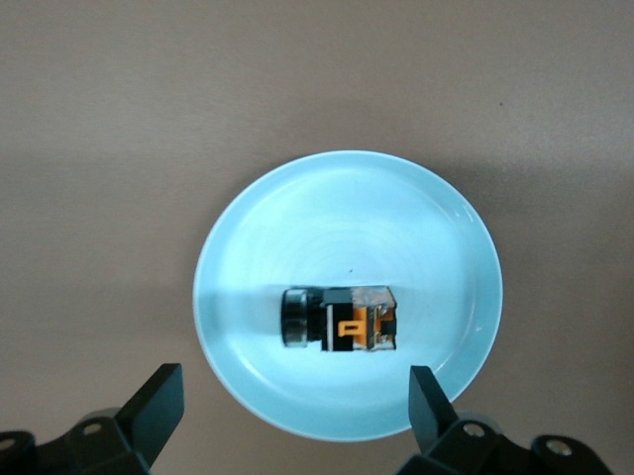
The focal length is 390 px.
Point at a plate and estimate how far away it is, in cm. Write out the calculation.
Position in the image: (347, 198)
Edge pixels: (217, 376), (477, 214)
Apparent span = √((477 - 217)² + (376 - 214)²) = 306 px
Physical span ≈ 18.7 cm
Distance from the camera = focal length · physical span / apparent span = 390 · 18.7 / 306 = 23.8 cm
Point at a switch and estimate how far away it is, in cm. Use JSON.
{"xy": [342, 319], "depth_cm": 21.6}
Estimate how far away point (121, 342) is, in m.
0.257
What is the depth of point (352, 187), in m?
0.227
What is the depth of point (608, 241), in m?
0.246
